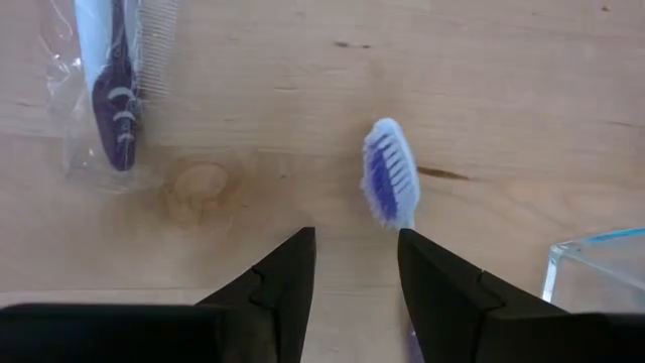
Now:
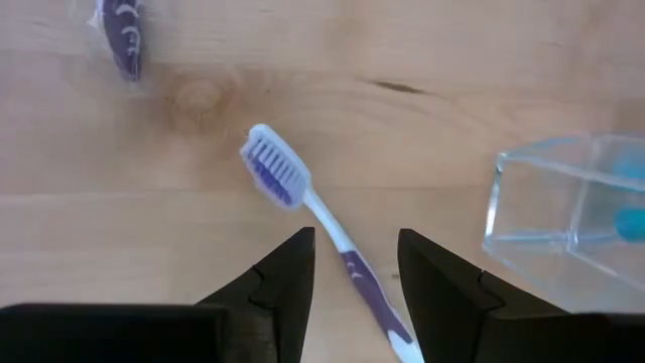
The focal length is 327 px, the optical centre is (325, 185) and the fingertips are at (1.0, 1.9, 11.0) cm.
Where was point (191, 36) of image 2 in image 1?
[196, 117]
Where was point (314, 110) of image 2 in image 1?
[340, 197]
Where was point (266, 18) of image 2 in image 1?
[286, 96]
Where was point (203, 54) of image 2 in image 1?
[208, 137]
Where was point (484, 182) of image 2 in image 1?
[534, 276]
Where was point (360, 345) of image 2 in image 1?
out of view
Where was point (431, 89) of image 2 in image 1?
[476, 174]
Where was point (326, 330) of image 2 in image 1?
out of view
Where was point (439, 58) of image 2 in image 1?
[486, 141]
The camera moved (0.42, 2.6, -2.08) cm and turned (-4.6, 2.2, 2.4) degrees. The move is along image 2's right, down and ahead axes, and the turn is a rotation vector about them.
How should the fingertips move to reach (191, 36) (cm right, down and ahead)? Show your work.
In image 1: (196, 117)
Lens distortion: small
With the camera's turn undone = (196, 117) rotated by (4.6, -2.2, -2.4) degrees = (175, 94)
Parallax in y = 94 - 36 = 58 px
Pixels from centre = 94 - 185 = -91 px
Depth = (focal length * move down - pixels from centre * move ahead) / parallax = (327 * 2.6 - (-91) * (-2.08)) / 58 = (850.2 - 189.28) / 58 = 660.92 / 58 = 11.4 cm
Right of the camera = (x - centre x) * depth / focal length = (191 - 325) * 11.4 / 327 = -4.7 cm
Down from the camera = (y - centre y) * depth / focal length = (36 - 185) * 11.4 / 327 = -5.2 cm
Offset = (right, down, depth) - fingertips = (-4.7, -5.2, 11.4) - (1.0, 1.9, 11.0) = (-5.7, -7.1, 0.4) cm
If I closed now, would that point be between the fingertips? no
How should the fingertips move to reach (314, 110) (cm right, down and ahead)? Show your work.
In image 1: (340, 197)
Lens distortion: small
With the camera's turn undone = (340, 197) rotated by (4.6, -2.2, -2.4) degrees = (327, 170)
Parallax in y = 170 - 110 = 60 px
Pixels from centre = 170 - 185 = -15 px
Depth = (focal length * move down - pixels from centre * move ahead) / parallax = (327 * 2.6 - (-15) * (-2.08)) / 60 = (850.2 - 31.2) / 60 = 819 / 60 = 13.7 cm
Right of the camera = (x - centre x) * depth / focal length = (314 - 325) * 13.7 / 327 = -0.5 cm
Down from the camera = (y - centre y) * depth / focal length = (110 - 185) * 13.7 / 327 = -3.1 cm
Offset = (right, down, depth) - fingertips = (-0.5, -3.1, 13.7) - (1.0, 1.9, 11.0) = (-1.5, -5.0, 2.7) cm
If I closed now, would that point be between the fingertips? no
